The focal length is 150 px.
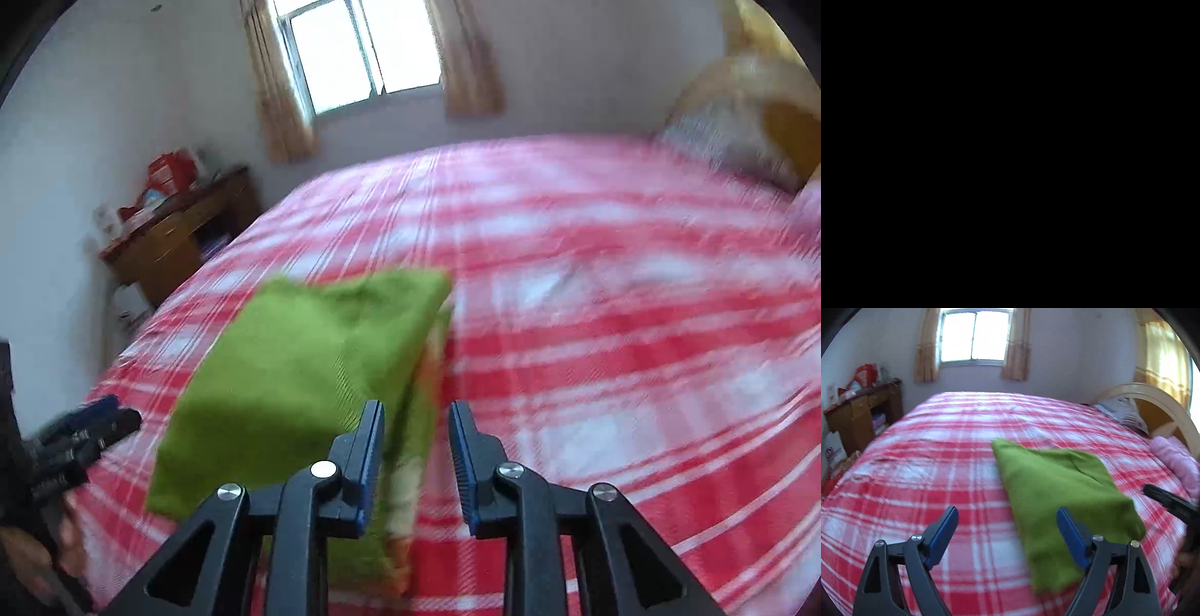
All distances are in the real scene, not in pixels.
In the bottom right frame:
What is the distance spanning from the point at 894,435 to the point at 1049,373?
2154 mm

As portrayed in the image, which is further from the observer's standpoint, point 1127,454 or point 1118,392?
point 1118,392

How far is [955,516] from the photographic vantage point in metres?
0.109

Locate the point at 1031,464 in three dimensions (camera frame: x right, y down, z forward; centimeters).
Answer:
(4.5, -0.8, 25.9)

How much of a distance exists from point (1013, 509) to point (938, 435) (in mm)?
329

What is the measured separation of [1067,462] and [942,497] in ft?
0.881

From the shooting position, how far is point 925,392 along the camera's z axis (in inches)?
64.53

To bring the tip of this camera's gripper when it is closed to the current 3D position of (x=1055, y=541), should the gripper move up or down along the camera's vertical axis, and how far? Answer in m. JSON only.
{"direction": "down", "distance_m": 0.050}

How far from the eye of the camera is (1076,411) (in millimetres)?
940

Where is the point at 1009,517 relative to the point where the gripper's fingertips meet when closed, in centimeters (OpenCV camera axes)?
(0.5, 3.6, 7.5)

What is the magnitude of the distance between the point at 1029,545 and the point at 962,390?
2.121 meters

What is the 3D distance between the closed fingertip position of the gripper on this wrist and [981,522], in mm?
82

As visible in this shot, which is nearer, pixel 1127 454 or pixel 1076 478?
pixel 1076 478

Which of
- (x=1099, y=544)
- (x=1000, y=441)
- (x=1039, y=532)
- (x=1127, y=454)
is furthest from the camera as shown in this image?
(x=1127, y=454)

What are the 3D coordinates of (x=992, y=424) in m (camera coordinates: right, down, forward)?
(-0.048, -0.159, 0.498)

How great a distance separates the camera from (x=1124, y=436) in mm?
670

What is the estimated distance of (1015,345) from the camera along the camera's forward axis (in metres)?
1.403

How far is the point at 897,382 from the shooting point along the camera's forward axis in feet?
4.296

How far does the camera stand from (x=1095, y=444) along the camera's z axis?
47.5 centimetres

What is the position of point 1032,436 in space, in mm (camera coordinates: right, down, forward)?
(85, -105, 453)

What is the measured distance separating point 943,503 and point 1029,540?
13.9 centimetres

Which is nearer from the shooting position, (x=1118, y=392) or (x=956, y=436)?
(x=956, y=436)

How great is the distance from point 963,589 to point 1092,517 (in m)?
0.185

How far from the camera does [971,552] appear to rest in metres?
0.155

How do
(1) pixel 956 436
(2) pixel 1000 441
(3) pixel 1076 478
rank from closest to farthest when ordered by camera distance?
(3) pixel 1076 478, (2) pixel 1000 441, (1) pixel 956 436

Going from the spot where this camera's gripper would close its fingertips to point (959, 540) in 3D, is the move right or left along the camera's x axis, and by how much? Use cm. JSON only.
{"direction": "left", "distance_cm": 6.0}

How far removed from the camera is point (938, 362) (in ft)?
4.707
